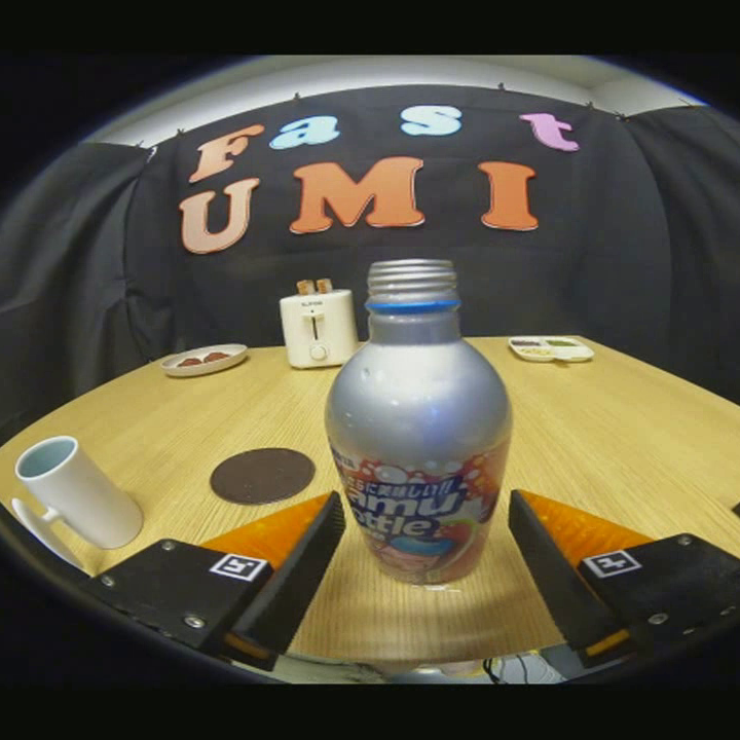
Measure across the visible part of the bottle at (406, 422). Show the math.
Physical span ~ 6.1 cm
Edges: (326, 422), (511, 422)
Span in pixels = 511 - 326 = 185 px
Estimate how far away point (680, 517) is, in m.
0.168
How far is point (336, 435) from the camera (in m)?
0.106
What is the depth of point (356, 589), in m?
0.152
